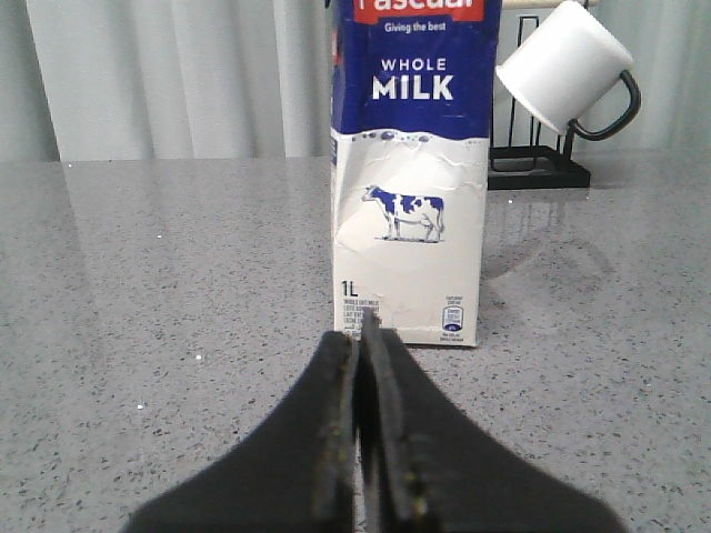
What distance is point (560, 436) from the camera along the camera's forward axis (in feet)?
0.758

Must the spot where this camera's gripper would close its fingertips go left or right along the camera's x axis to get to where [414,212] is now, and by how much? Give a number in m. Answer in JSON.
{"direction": "right", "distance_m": 0.028}

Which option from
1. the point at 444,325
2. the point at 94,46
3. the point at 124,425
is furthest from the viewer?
the point at 94,46

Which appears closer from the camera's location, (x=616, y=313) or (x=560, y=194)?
(x=616, y=313)

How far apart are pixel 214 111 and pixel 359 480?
0.575 meters

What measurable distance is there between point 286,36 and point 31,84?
323 mm

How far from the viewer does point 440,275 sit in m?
0.271

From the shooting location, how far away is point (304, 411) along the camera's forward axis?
7.9 centimetres

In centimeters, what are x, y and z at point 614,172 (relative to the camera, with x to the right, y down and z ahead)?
(28.2, -7.8, 60.3)

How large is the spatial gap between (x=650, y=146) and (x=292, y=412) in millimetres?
740

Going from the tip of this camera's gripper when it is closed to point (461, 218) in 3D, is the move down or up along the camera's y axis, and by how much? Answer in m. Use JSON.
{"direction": "up", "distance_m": 0.045}

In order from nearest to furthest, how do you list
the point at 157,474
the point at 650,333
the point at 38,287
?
the point at 157,474
the point at 650,333
the point at 38,287

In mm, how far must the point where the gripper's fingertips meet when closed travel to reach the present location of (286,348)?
186

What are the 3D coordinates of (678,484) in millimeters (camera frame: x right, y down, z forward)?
(120, 90, 206)

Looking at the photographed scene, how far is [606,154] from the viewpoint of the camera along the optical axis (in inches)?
26.78

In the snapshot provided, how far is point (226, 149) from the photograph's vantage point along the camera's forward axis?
70.7 centimetres

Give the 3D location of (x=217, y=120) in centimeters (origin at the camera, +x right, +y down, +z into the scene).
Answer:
(-17.5, -15.6, 69.2)

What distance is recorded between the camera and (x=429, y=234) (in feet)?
0.863

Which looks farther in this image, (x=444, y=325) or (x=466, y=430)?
(x=444, y=325)

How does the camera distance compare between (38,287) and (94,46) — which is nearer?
(38,287)

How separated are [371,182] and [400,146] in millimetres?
22

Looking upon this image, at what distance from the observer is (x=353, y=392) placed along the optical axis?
9.3cm

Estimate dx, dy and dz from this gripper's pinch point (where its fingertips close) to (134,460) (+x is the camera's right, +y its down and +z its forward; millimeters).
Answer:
(-89, 54, 107)

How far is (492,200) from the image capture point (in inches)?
20.60

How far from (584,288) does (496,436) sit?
0.161 m

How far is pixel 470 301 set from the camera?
0.907 feet

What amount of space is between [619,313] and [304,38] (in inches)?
19.22
